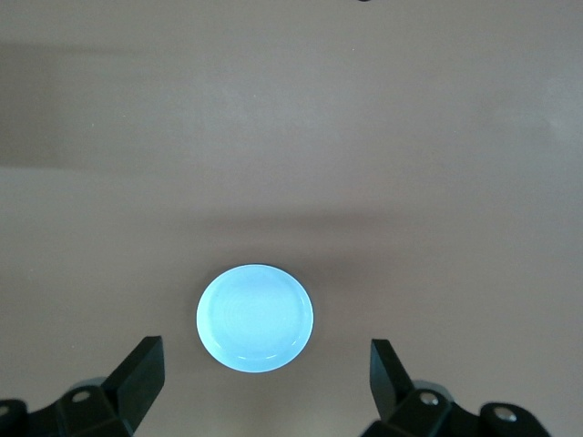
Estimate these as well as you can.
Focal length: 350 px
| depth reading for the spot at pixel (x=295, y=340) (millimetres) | 578 |
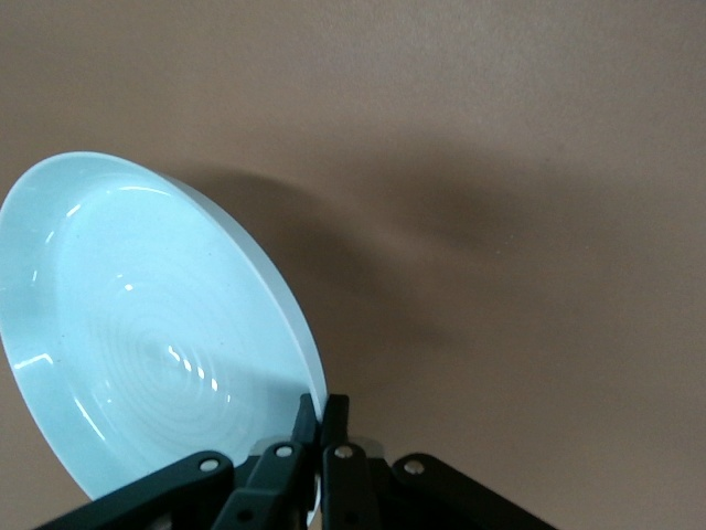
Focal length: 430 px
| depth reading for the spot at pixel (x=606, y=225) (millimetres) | 212 |
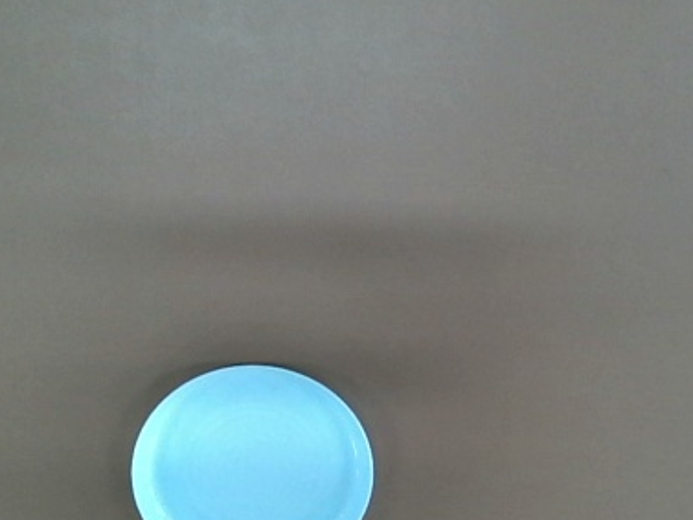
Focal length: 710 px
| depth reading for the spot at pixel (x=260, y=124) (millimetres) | 502 |
